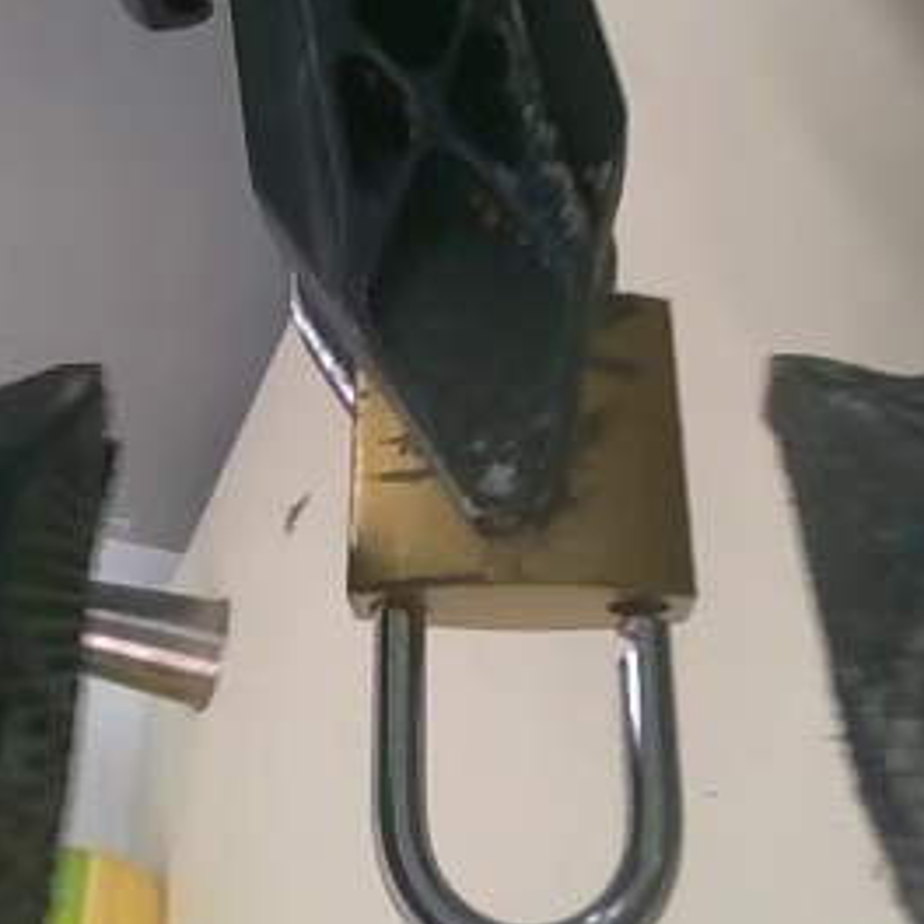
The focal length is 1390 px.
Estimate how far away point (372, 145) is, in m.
0.094
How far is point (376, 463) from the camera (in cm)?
11.0
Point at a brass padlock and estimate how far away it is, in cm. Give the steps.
Location: (600, 561)
Endpoints: (380, 659), (665, 632)
Span in the image = √((665 − 380)² + (659 − 632)²) = 286 px
True span ≈ 2.2 cm
Depth = focal length × true span ÷ span in the image = 1390 × 2.2 ÷ 286 = 10.7 cm
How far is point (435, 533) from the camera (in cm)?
10.5
